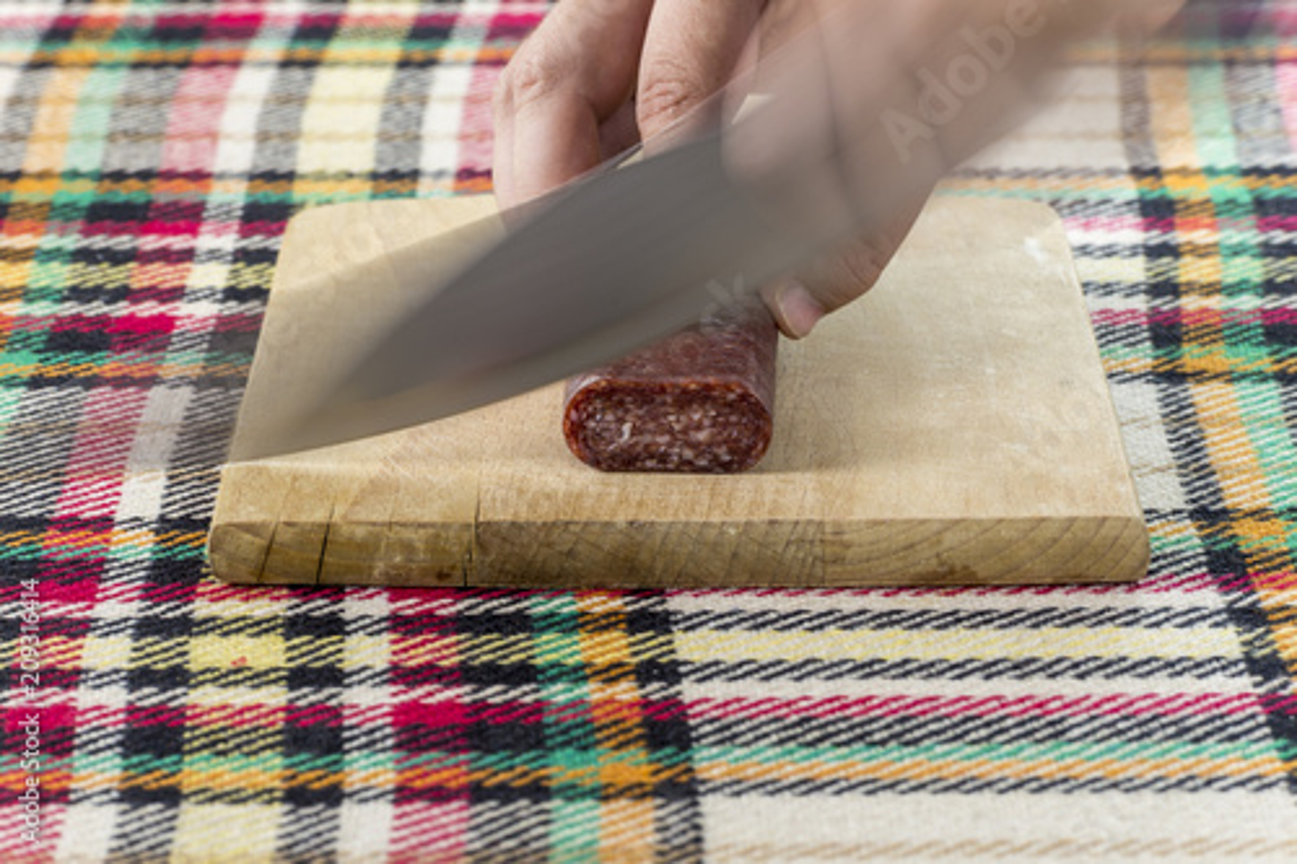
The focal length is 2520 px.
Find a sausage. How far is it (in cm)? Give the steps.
Pixel: (680, 400)
Opposite edges: (569, 447), (774, 361)
Size in the image = √((774 − 569)² + (447 − 361)²) = 222 px
Physical size ≈ 5.0 cm
Depth = focal length × physical size ÷ size in the image = 2520 × 5.0 ÷ 222 = 56.8 cm
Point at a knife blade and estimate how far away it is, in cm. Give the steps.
Pixel: (582, 307)
Opposite edges: (234, 457), (753, 198)
Size in the image = √((753 − 234)² + (457 − 198)²) = 580 px
Physical size ≈ 12.7 cm
Depth = focal length × physical size ÷ size in the image = 2520 × 12.7 ÷ 580 = 55.2 cm
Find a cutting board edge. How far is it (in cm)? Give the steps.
Pixel: (683, 561)
Opposite edges: (208, 553), (1150, 553)
Size in the image = 1150 − 208 = 942 px
Physical size ≈ 21.1 cm
Depth = focal length × physical size ÷ size in the image = 2520 × 21.1 ÷ 942 = 56.4 cm
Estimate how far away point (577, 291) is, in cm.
55.0
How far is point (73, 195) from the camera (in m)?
0.704
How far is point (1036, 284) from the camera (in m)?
0.645
